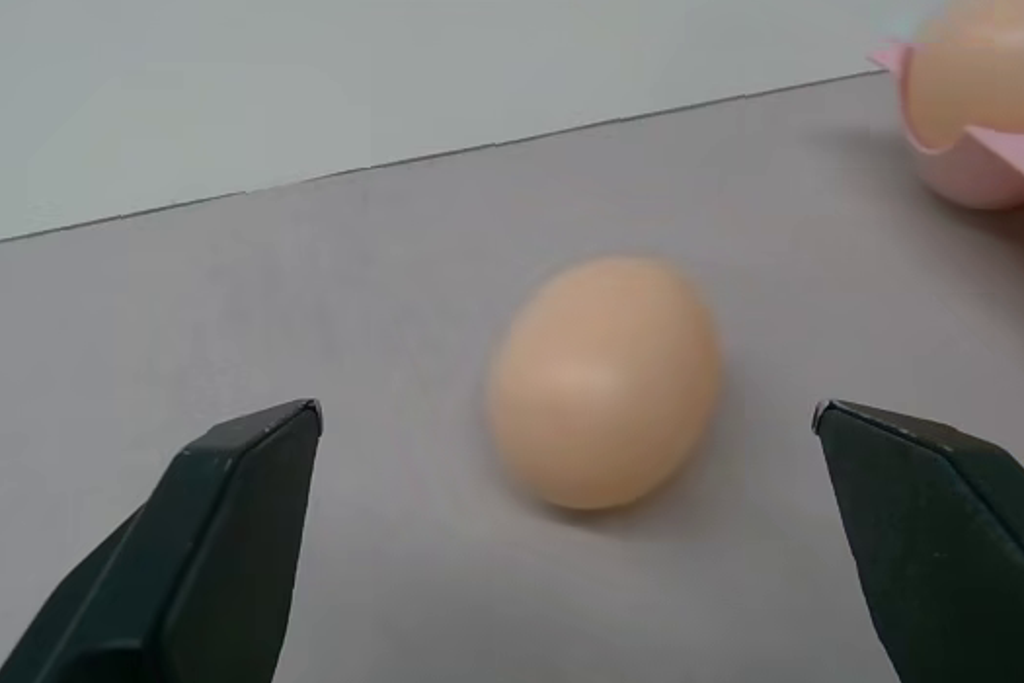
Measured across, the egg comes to 4.2 centimeters.
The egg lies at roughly 12.9 centimeters from the camera.
